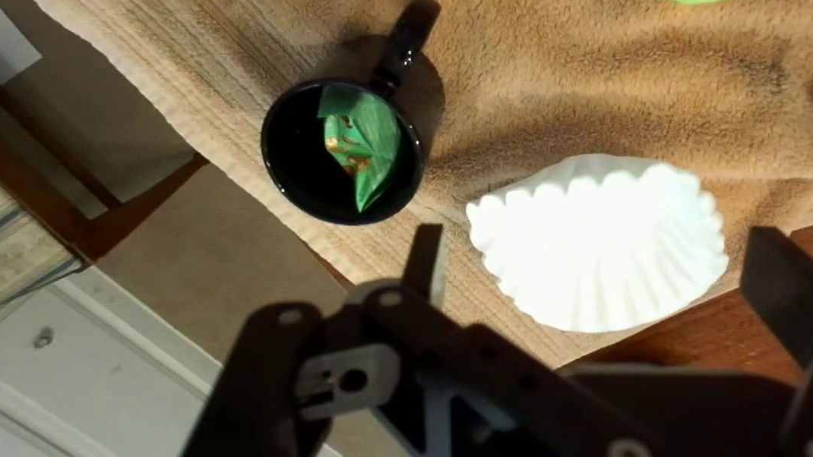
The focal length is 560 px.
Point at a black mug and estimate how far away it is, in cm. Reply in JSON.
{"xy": [379, 64], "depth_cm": 27.4}
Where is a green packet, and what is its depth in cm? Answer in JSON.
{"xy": [362, 133], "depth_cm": 30.1}
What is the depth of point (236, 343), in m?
0.10
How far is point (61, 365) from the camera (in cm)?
133.7
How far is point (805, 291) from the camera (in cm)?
12.8
